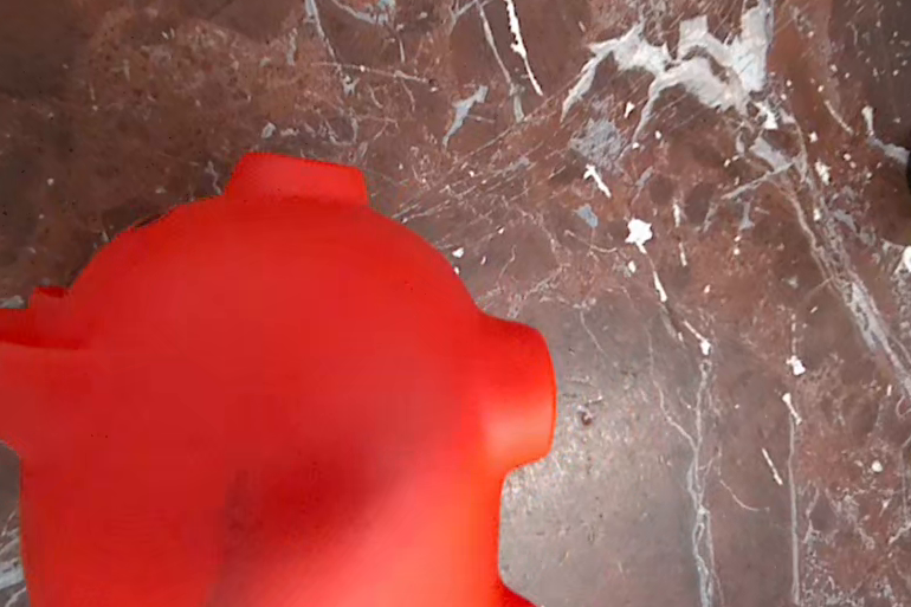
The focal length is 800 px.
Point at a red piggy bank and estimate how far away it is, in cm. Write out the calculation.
Location: (275, 470)
Edges: (24, 574), (554, 376)
Span in pixels = √((554 − 24)² + (574 − 376)²) = 566 px
Real span ≈ 10.1 cm
Distance = focal length × real span ÷ span in pixels = 800 × 10.1 ÷ 566 = 14.3 cm
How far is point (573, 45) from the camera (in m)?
0.259
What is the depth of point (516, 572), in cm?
25.7
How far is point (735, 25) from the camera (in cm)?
28.0
